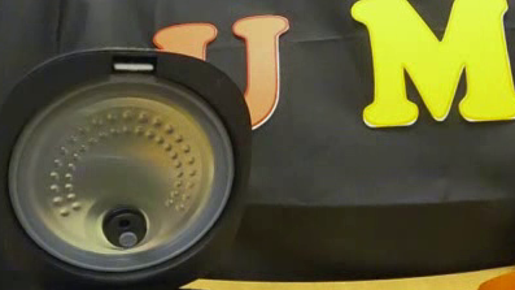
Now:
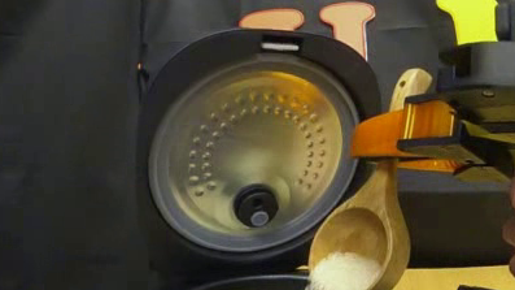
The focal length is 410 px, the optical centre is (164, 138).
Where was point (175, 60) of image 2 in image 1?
[27, 81]
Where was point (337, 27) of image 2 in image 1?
[250, 41]
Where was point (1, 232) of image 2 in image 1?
out of view
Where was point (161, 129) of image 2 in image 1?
[17, 151]
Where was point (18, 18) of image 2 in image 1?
out of view
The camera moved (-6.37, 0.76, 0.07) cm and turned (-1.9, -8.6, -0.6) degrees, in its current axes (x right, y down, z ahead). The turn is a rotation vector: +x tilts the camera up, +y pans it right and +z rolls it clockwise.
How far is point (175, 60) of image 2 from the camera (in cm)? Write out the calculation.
In image 1: (27, 81)
Lens distortion: too large to triangulate
Depth by eye ≈ 28.7 cm
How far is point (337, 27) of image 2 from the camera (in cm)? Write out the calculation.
In image 1: (250, 41)
Lens distortion: too large to triangulate
Depth by eye ≈ 78.8 cm
